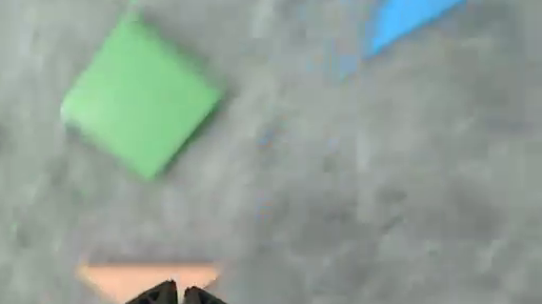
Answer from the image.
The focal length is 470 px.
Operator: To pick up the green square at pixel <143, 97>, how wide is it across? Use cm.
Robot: about 3.4 cm
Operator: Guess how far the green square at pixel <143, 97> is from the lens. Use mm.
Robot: about 138 mm
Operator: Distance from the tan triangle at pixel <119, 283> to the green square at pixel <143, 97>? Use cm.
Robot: about 6.4 cm
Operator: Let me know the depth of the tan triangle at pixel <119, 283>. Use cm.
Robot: about 16.3 cm
